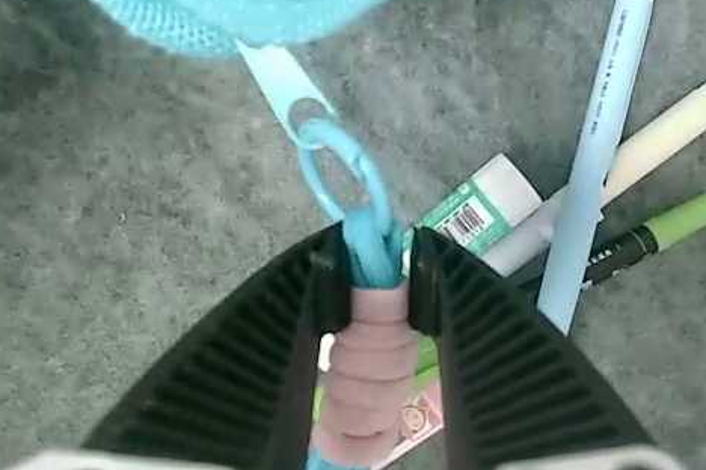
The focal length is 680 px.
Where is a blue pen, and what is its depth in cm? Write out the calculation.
Position in the image: (626, 32)
Edges: (581, 135), (618, 145)
Span in pixels = sqrt((618 - 581)^2 + (145 - 135)^2) = 38 px
True span ≈ 1.1 cm
Distance from the camera = focal length * true span / span in pixels = 680 * 1.1 / 38 = 19.7 cm
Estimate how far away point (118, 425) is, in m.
0.081
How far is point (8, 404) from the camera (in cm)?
20.9
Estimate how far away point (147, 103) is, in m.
0.200
